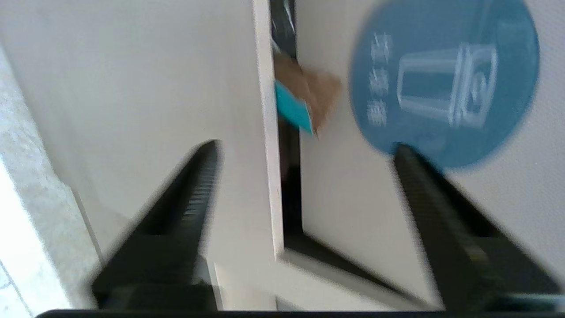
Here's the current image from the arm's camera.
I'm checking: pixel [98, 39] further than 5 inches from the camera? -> yes
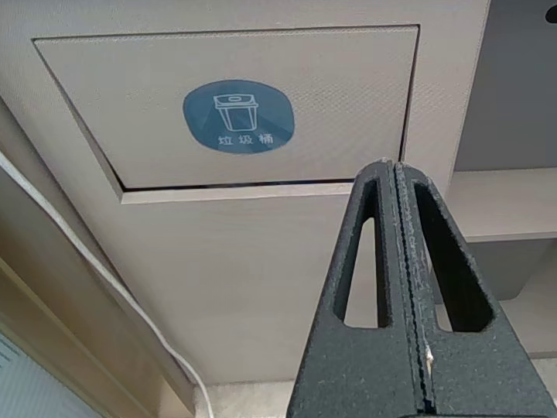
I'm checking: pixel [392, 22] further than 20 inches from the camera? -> no
